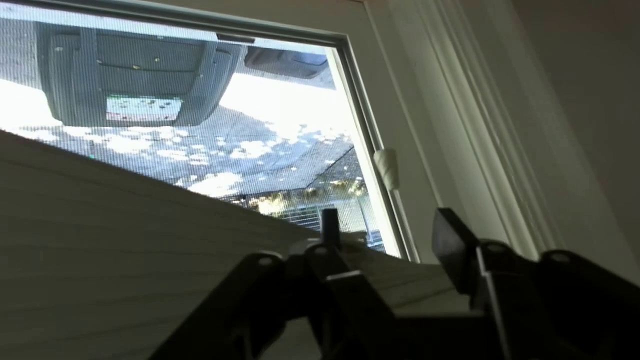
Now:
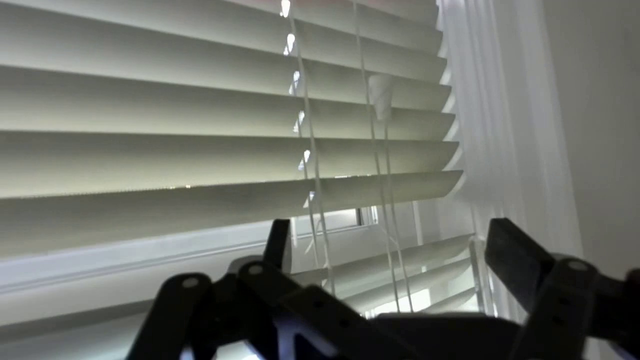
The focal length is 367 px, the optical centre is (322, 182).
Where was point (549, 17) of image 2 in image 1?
[623, 220]
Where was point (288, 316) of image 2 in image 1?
on the gripper
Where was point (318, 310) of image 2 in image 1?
on the gripper
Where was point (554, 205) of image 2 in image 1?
out of view
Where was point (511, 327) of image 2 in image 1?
on the gripper
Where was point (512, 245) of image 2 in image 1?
on the gripper
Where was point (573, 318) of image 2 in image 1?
on the gripper
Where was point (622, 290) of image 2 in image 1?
on the gripper
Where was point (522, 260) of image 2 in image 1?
on the gripper
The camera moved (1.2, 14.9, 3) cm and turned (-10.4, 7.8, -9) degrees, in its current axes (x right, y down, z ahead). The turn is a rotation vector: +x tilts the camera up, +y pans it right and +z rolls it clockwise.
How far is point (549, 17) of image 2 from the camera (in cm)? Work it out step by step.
Match in image 1: (623, 220)
Lens distortion: small
Corrected for the turn = (623, 220) rotated by (10.4, -7.8, 9) degrees = (541, 191)
Disparity in y = 191 - 17 = 174 px
Pixels from centre = 191 - 182 = 9 px
Depth = (focal length * move down - pixels from centre * move ahead) / disparity = (367 * 14.9 - 9 * 3) / 174 = (5468.3 - 27) / 174 = 5441.3 / 174 = 31.3 cm
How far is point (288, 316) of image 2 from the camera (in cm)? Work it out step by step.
Match in image 1: it moves with the camera, so can't triangulate
Depth ~ 9.0 cm
